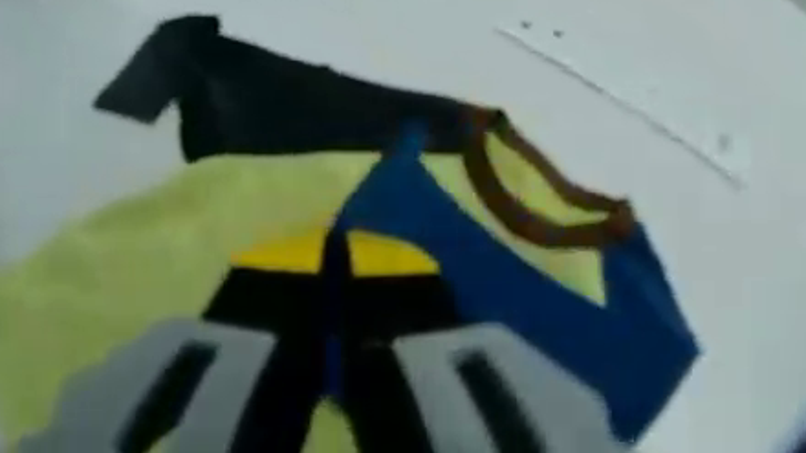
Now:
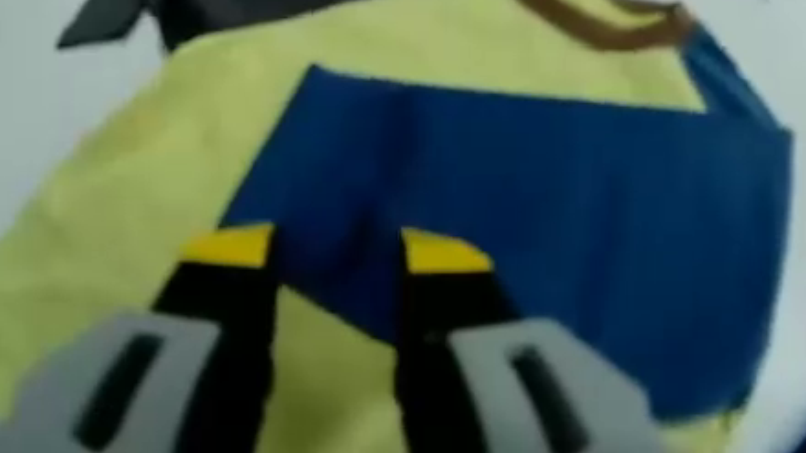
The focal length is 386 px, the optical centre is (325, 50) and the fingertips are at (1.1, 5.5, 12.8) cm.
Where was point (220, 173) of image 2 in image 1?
[207, 271]
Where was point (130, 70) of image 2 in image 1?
[152, 154]
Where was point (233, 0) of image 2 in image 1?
[242, 120]
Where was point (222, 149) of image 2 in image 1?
[215, 254]
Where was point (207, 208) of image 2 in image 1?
[194, 294]
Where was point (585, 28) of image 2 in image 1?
[520, 222]
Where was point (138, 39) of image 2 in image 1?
[162, 124]
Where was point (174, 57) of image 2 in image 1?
[188, 168]
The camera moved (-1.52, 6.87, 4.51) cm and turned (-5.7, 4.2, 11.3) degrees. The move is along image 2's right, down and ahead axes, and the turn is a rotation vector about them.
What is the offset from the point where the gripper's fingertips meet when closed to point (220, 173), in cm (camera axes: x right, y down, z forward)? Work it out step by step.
In image 1: (207, 271)
Lens distortion: too large to triangulate
Depth by eye ≈ 15.1 cm
Right of the camera ≈ -4.4 cm
Down from the camera ≈ 5.1 cm
From the fingertips = (right, down, depth) - fingertips = (-4.4, 5.1, 15.1) - (1.1, 5.5, 12.8) = (-5.5, -0.4, 2.3) cm
Would the fingertips close on that exact spot? no
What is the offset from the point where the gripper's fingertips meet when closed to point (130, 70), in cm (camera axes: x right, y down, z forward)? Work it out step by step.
In image 1: (152, 154)
Lens distortion: too large to triangulate
Depth by eye ≈ 21.7 cm
Right of the camera ≈ -12.1 cm
Down from the camera ≈ 1.2 cm
From the fingertips = (right, down, depth) - fingertips = (-12.1, 1.2, 21.7) - (1.1, 5.5, 12.8) = (-13.2, -4.3, 8.9) cm
Would the fingertips close on that exact spot? no
